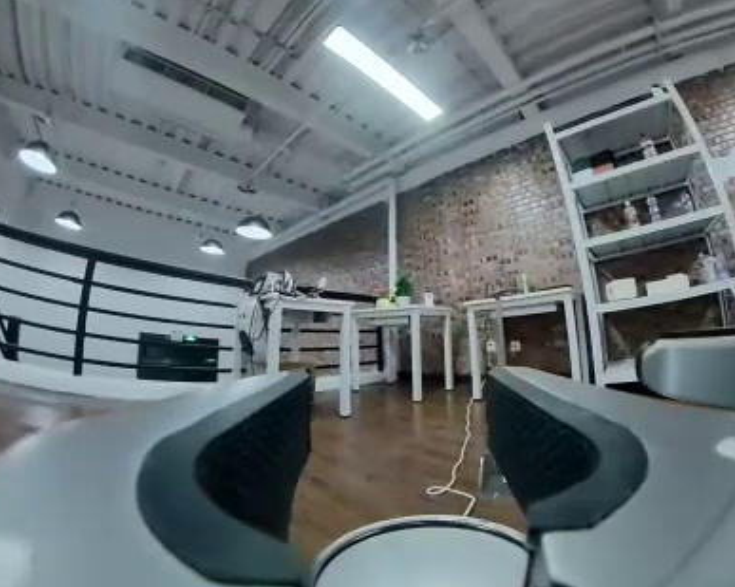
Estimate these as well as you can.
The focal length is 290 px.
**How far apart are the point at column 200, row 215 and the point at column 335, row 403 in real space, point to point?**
467 centimeters

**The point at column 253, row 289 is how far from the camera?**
188 centimeters

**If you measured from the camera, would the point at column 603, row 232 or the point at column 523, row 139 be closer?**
the point at column 603, row 232

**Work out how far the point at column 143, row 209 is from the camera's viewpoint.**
486 centimeters

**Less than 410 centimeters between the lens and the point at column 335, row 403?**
yes

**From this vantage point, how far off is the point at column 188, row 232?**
556 centimeters

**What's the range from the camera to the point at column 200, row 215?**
503 centimeters

